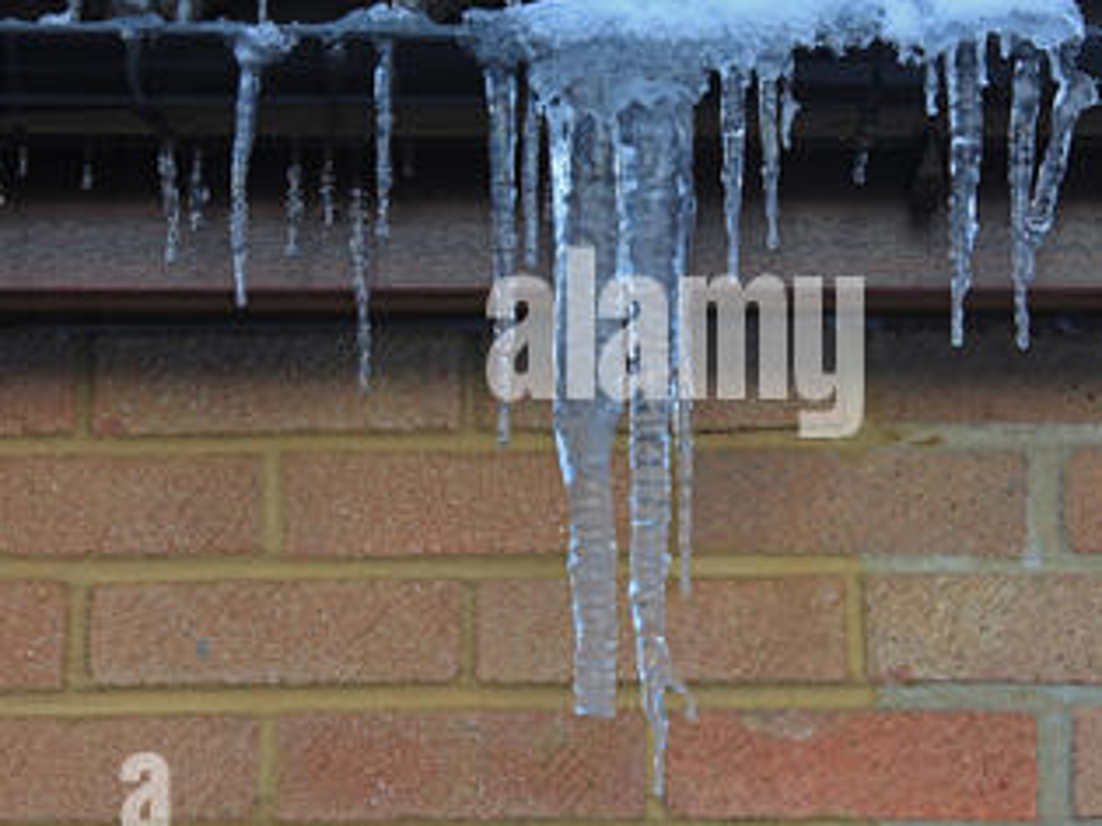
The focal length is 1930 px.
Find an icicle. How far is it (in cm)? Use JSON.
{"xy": [652, 390], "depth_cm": 105.6}
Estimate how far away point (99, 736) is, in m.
1.13
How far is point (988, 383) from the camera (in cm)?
115.0
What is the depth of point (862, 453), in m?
1.15
